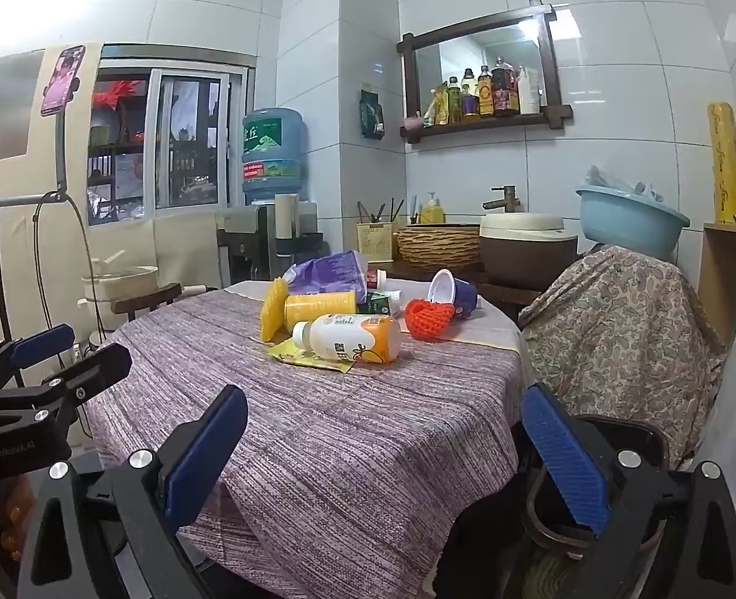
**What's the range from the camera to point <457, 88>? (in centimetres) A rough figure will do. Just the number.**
115

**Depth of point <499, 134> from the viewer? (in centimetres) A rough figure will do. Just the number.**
116

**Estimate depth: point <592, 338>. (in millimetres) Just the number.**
667

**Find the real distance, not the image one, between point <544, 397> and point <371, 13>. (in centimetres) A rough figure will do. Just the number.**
174

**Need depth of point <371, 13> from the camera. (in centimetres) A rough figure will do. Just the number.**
118

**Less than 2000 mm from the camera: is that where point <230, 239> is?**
yes

